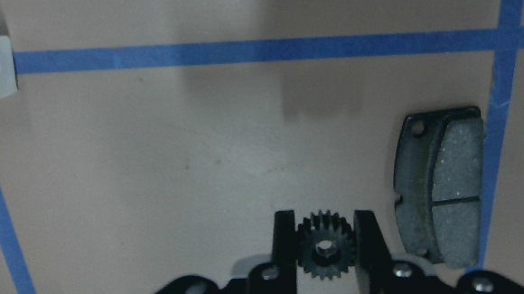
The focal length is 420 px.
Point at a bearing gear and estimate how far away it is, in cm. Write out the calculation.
Location: (326, 234)
Opposite edges: (325, 213), (327, 277)
Apparent size = sqrt((327 - 325)**2 + (277 - 213)**2) = 64 px
Real size ~ 2.1 cm
Depth = focal length * real size / apparent size = 420 * 2.1 / 64 = 13.8 cm
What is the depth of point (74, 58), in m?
0.18
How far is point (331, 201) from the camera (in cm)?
21.2
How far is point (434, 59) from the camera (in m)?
0.19
